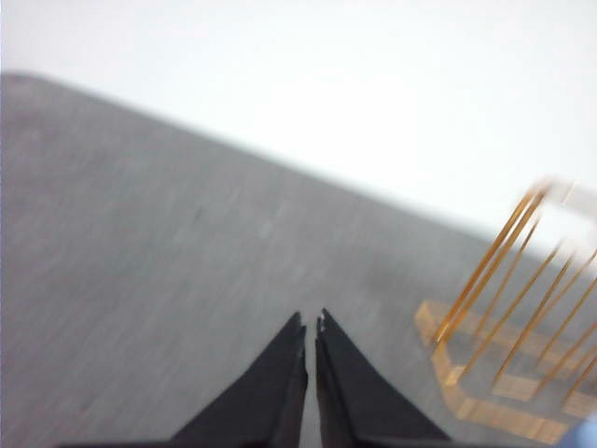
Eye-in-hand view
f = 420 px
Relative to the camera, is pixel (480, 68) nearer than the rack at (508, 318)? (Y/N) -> N
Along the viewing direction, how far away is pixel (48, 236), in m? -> 0.352 metres
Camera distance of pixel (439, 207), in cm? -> 76.7 centimetres
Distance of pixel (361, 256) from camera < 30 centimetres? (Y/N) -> N
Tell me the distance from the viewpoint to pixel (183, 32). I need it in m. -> 0.650 metres
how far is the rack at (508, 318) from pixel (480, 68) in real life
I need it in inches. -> 15.1 inches
